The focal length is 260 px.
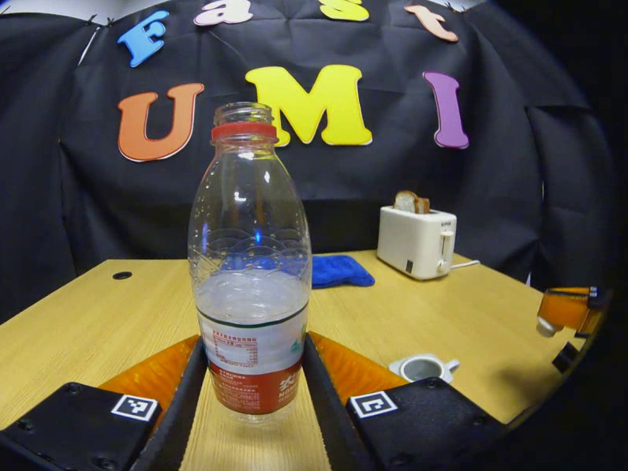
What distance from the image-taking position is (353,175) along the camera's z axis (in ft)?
2.149

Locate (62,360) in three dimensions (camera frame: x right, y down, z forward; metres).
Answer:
(-0.324, 0.204, 0.168)

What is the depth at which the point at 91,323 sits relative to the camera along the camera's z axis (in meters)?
0.277

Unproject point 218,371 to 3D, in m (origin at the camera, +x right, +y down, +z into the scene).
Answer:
(-0.045, 0.080, 0.105)

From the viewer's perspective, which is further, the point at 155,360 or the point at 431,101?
the point at 431,101

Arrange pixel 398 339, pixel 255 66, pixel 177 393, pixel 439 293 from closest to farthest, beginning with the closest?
pixel 177 393 → pixel 398 339 → pixel 439 293 → pixel 255 66

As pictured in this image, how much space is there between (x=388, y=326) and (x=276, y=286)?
1.078 feet

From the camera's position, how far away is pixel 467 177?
71.0cm

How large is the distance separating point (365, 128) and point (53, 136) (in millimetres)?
1021

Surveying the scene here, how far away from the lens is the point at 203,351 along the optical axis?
117mm

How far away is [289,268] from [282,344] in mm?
41

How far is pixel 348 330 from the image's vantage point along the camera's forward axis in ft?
1.175

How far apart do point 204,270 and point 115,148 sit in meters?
0.789

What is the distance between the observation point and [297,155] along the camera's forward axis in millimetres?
628

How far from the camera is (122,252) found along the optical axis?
64.2cm

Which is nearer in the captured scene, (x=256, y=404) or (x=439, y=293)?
(x=256, y=404)

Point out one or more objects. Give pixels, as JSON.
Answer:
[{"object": "lid", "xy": [544, 330]}, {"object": "clear water bottle", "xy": [248, 261]}]

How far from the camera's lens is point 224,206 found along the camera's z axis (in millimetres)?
94
